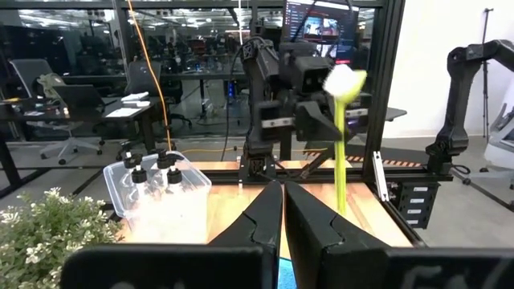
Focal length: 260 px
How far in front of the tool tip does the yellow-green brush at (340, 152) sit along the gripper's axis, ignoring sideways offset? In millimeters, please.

214 mm

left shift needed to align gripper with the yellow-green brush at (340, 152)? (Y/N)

N

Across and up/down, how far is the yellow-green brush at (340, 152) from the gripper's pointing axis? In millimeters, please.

93 mm to the right and 65 mm down

